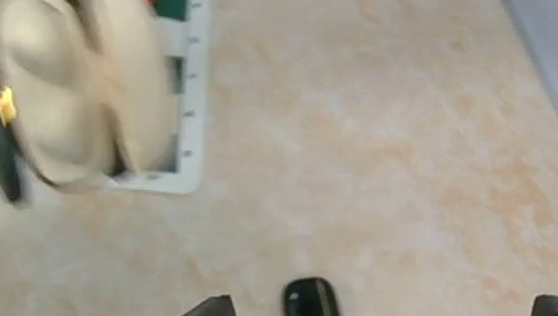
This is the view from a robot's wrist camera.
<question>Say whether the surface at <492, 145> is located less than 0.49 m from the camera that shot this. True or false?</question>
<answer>false</answer>
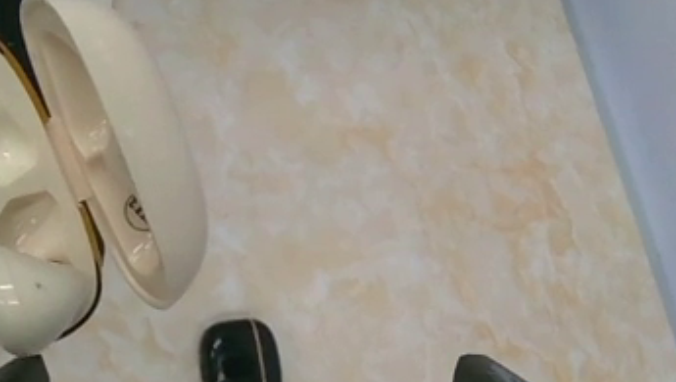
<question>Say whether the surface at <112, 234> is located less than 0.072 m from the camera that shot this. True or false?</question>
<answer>false</answer>
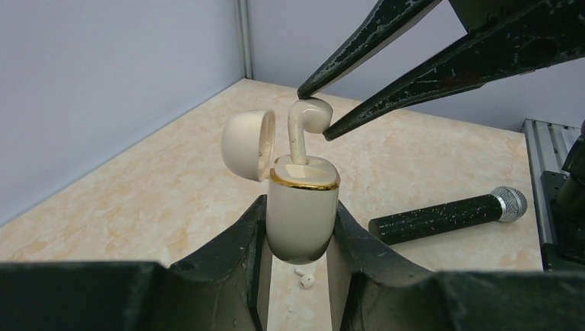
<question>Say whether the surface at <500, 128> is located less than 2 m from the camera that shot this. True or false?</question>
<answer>true</answer>
